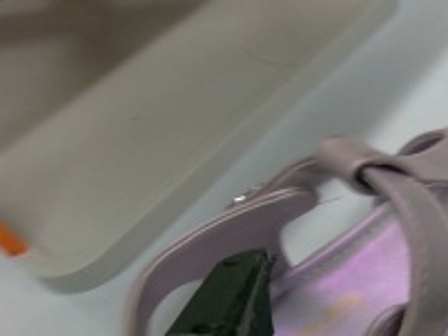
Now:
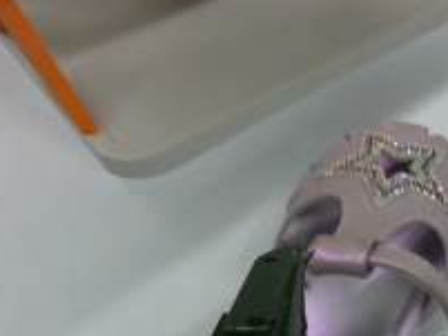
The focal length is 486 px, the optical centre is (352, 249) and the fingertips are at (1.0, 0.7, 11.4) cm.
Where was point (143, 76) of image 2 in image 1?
[68, 167]
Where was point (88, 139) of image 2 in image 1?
[17, 259]
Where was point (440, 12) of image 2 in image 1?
[386, 1]
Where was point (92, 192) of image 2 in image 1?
[30, 316]
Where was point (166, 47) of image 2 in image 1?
[87, 127]
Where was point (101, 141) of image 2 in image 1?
[33, 259]
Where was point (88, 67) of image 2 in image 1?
[1, 175]
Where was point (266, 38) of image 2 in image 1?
[200, 84]
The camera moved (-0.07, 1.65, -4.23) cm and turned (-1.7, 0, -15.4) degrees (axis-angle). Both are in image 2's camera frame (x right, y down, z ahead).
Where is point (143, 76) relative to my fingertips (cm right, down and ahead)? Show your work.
Match in image 1: (68, 167)
Lens distortion: small
Corrected for the turn = (68, 167) rotated by (1.7, 0, 15.4) degrees = (100, 79)
Parallax in x = 100 - 143 = -43 px
Pixels from centre = 100 - 352 = -252 px
Depth = (focal length * move right - pixels from centre * move ahead) / parallax = (486 * (-0.07) - (-252) * (-4.23)) / (-43) = (-34.02 - 1065.96) / (-43) = -1099.98 / (-43) = 25.6 cm
Right of the camera = (x - centre x) * depth / focal length = (143 - 352) * 25.6 / 486 = -11.0 cm
Down from the camera = (y - centre y) * depth / focal length = (76 - 249) * 25.6 / 486 = -9.1 cm
From the fingertips = (right, down, depth) - fingertips = (-11.0, -9.1, 25.6) - (1.0, 0.7, 11.4) = (-12.0, -9.8, 14.2) cm
Would the fingertips close on that exact spot? no
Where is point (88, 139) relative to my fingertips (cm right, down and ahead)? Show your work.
Match in image 1: (17, 259)
Lens distortion: small
Corrected for the turn = (17, 259) rotated by (1.7, 0, 15.4) degrees = (27, 155)
Parallax in x = 27 - 88 = -61 px
Pixels from centre = 27 - 352 = -325 px
Depth = (focal length * move right - pixels from centre * move ahead) / parallax = (486 * (-0.07) - (-325) * (-4.23)) / (-61) = (-34.02 - 1374.75) / (-61) = -1408.77 / (-61) = 23.1 cm
Right of the camera = (x - centre x) * depth / focal length = (88 - 352) * 23.1 / 486 = -12.5 cm
Down from the camera = (y - centre y) * depth / focal length = (139 - 249) * 23.1 / 486 = -5.2 cm
From the fingertips = (right, down, depth) - fingertips = (-12.5, -5.2, 23.1) - (1.0, 0.7, 11.4) = (-13.5, -5.9, 11.7) cm
Would the fingertips close on that exact spot? no
